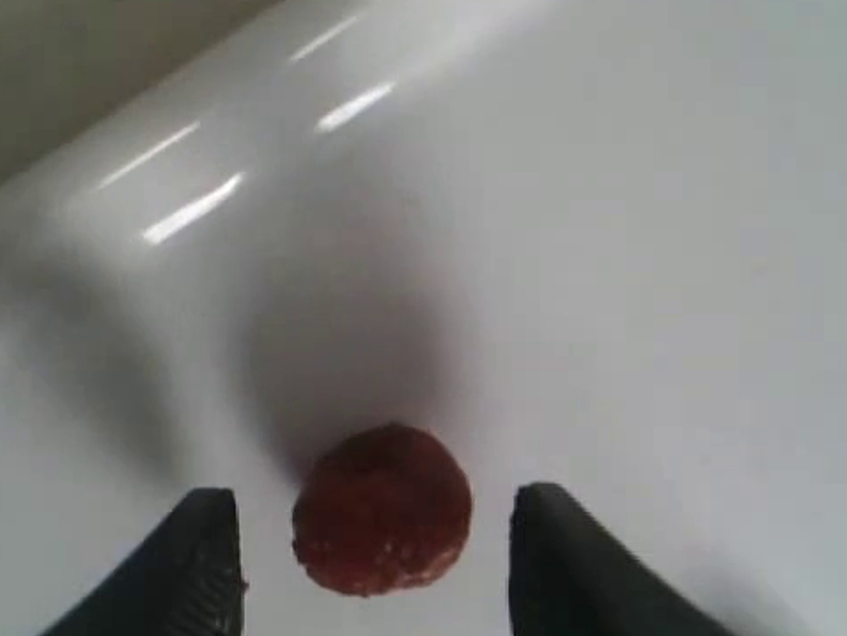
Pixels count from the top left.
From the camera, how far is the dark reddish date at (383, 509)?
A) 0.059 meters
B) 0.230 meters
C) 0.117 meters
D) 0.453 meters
C) 0.117 meters
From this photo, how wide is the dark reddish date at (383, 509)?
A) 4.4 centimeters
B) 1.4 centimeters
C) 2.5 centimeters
C) 2.5 centimeters
